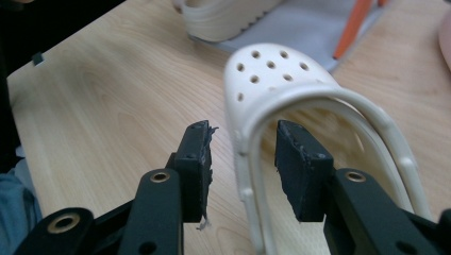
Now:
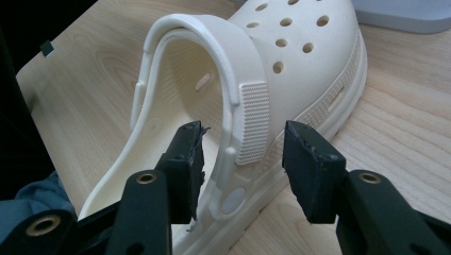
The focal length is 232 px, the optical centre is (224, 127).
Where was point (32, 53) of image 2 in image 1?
[24, 61]
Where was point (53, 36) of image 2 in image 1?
[45, 49]
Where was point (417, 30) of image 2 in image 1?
hidden
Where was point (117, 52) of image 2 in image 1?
[96, 69]
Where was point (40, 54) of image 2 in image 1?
[31, 63]
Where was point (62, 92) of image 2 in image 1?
[43, 97]
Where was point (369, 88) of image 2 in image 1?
hidden
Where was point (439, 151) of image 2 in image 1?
hidden
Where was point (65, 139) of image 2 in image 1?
[39, 135]
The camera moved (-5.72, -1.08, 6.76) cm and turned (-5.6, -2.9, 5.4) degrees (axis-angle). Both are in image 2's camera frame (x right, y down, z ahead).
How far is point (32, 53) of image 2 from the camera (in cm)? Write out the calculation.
In image 1: (24, 61)
Lens distortion: small
Without the rotation = (24, 61) rotated by (5.6, 2.9, -5.4) degrees = (32, 58)
Disparity in y = 58 − 53 = 5 px, too small to triangulate
Depth ≈ 42.6 cm
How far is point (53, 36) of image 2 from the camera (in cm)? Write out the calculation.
In image 1: (45, 49)
Lens distortion: small
Without the rotation = (45, 49) rotated by (5.6, 2.9, -5.4) degrees = (50, 43)
Disparity in y = 43 − 36 = 7 px, too small to triangulate
Depth ≈ 43.5 cm
